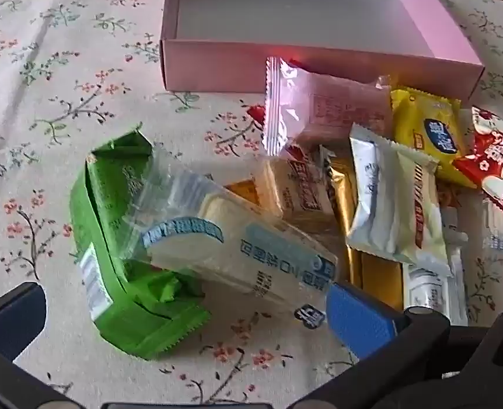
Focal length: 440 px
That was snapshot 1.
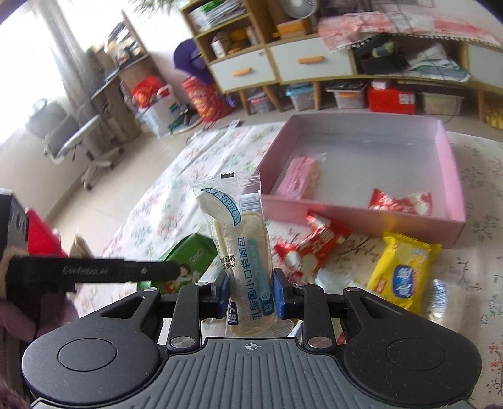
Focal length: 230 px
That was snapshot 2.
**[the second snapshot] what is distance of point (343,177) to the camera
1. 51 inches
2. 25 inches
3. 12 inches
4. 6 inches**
3

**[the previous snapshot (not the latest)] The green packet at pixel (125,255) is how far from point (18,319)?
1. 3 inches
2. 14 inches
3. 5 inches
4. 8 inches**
1

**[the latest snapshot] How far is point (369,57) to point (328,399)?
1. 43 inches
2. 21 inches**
1

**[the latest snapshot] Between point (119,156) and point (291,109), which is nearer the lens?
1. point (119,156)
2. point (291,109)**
2

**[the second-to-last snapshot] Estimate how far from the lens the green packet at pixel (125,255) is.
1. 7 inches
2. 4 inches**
1

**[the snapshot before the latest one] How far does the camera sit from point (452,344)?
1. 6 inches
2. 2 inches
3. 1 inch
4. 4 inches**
4

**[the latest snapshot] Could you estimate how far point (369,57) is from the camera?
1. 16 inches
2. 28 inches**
2

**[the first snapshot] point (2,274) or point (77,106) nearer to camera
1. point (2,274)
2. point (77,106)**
1

